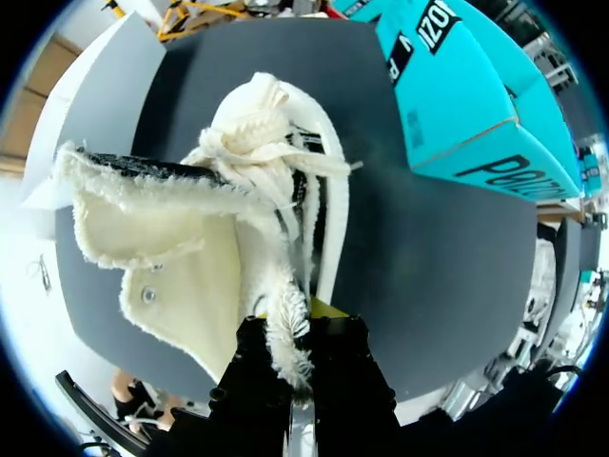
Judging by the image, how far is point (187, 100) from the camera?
209 millimetres

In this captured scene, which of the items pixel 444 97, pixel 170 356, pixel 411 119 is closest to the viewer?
pixel 444 97

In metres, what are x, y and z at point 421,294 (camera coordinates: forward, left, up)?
(0.212, -0.147, -0.087)

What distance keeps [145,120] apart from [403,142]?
1.228 ft

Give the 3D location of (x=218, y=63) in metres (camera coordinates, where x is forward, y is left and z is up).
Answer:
(0.209, 0.129, 0.245)

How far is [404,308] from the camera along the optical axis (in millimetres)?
211

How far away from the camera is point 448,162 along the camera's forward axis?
0.154 m

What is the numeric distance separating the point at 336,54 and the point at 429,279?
334mm

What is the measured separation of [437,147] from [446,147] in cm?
1.5

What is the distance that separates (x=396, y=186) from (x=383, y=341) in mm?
192

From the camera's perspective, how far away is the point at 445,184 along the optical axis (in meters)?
0.212

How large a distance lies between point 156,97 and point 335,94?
0.912 feet

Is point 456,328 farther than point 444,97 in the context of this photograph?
Yes

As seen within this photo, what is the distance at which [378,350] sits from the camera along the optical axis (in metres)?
0.211

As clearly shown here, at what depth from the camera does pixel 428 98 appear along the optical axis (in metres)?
0.143

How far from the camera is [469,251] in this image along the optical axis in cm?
21.3

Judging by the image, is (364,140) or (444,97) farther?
(364,140)

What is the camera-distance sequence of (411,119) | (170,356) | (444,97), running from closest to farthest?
(444,97), (411,119), (170,356)

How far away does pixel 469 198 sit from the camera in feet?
0.697

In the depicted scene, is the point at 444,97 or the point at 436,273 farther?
the point at 436,273

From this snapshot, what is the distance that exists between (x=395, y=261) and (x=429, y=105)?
6.90 inches

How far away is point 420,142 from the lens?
0.583ft

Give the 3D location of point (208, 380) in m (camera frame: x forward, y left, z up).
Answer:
(0.208, 0.141, -0.230)
